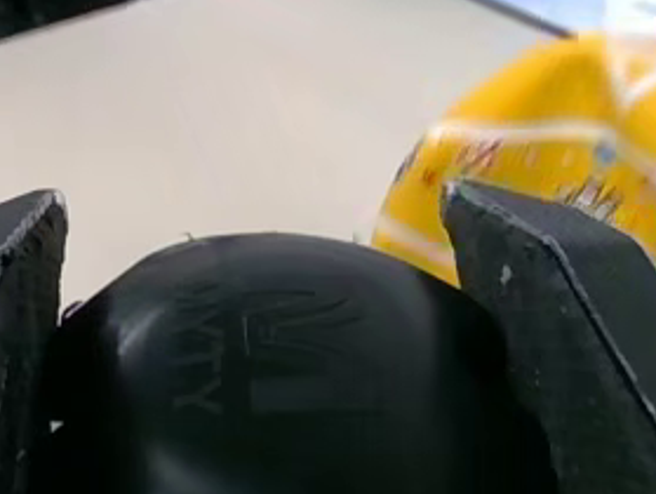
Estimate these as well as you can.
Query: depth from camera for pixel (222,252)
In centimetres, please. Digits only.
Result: 8.8
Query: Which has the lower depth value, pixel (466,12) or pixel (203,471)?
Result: pixel (203,471)
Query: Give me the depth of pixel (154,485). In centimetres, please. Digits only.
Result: 7.0
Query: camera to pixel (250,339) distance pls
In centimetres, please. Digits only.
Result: 7.9
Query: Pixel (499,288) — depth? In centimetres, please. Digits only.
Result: 8.8
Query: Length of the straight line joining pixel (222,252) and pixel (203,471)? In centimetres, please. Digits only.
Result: 2.4
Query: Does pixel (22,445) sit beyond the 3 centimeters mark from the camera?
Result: yes
